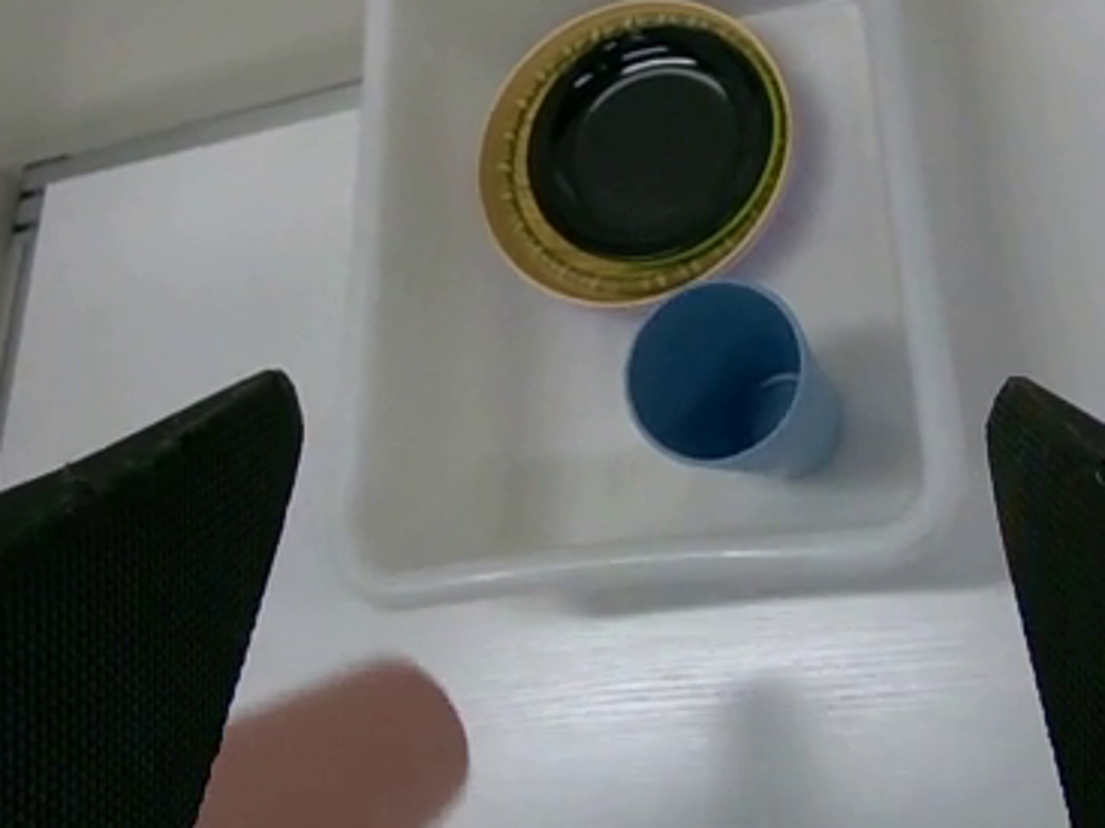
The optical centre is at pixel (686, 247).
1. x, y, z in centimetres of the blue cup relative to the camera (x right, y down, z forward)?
2.3, 7.5, 61.3
